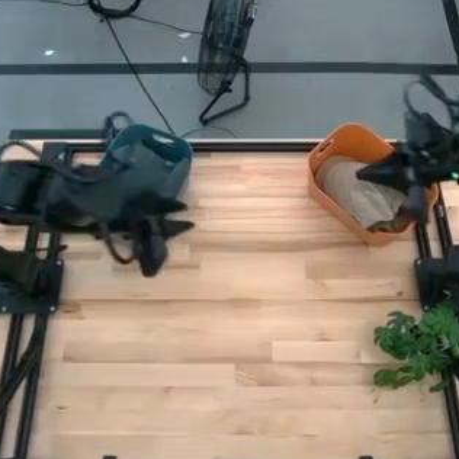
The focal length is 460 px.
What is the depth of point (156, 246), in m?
0.593
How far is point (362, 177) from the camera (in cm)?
70.8
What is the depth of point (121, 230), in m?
0.621
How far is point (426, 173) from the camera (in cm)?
64.4
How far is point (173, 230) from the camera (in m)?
0.655
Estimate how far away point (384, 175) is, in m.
0.677
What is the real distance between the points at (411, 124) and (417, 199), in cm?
10.2
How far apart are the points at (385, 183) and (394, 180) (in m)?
0.013
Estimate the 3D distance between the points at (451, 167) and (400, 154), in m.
0.073
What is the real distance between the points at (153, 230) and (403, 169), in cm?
36.2
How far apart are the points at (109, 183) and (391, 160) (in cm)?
40.6
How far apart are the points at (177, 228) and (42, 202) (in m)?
0.191
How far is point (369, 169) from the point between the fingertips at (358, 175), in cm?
2.1
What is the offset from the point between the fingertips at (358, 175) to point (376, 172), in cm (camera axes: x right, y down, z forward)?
2.0, -0.2, -2.8
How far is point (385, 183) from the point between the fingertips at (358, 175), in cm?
4.4
